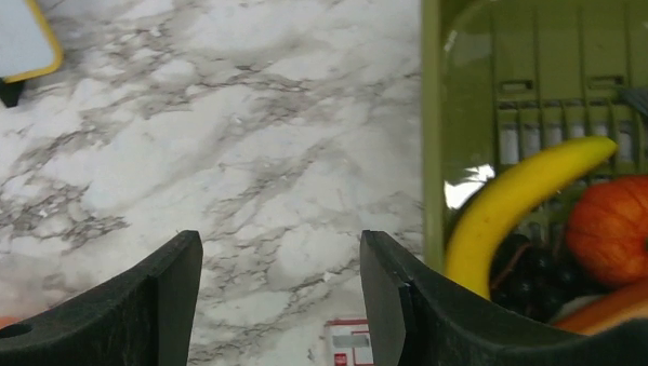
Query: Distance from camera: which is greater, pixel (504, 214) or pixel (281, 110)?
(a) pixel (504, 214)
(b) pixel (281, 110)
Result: b
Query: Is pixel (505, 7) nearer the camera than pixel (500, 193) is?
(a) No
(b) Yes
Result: a
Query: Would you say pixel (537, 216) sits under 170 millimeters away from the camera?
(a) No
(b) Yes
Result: a
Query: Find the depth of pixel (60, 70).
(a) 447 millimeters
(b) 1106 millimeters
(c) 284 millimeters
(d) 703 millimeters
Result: a
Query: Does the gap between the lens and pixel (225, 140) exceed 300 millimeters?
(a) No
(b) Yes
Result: b
